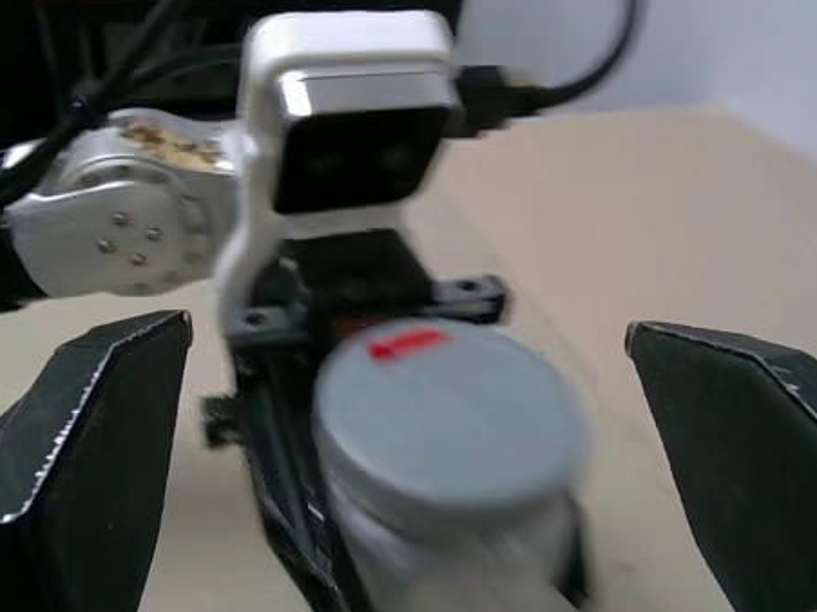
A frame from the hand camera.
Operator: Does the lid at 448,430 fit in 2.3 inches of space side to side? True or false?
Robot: true
